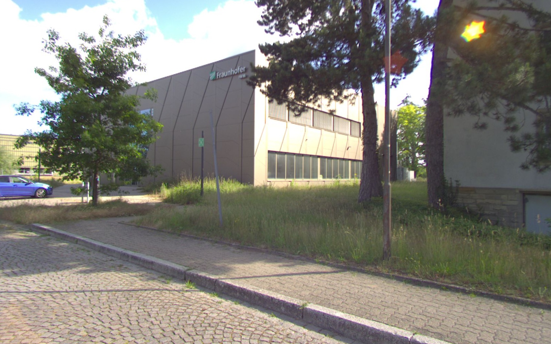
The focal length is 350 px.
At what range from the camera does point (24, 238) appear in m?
7.91

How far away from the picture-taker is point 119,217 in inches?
438

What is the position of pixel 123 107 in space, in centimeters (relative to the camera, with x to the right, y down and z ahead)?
(-556, -231, 1213)

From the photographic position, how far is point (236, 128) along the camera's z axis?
25.1 meters

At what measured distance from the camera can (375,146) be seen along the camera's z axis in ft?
45.2

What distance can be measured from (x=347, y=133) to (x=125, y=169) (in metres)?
26.2

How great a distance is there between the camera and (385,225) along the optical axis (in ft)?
26.1

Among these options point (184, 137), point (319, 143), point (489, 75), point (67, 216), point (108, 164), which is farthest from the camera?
point (319, 143)

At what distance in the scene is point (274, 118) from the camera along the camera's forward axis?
85.5ft

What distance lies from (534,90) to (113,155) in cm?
1324

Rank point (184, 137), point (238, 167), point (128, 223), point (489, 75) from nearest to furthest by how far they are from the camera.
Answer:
point (489, 75) → point (128, 223) → point (238, 167) → point (184, 137)

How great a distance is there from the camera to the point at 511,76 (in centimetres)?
699

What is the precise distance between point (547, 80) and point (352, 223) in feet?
16.9

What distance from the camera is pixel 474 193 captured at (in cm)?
1620

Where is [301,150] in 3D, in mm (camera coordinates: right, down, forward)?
(2086, -1709, 28914)

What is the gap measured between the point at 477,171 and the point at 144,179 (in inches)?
585

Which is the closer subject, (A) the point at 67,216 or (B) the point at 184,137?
(A) the point at 67,216

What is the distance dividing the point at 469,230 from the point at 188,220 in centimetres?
649

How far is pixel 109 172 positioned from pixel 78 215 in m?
2.35

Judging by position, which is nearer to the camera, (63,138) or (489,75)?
(489,75)

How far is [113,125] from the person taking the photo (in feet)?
46.1

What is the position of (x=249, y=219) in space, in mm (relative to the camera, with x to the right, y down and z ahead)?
(-625, 1086, 8243)

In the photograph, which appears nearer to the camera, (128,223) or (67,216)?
(128,223)
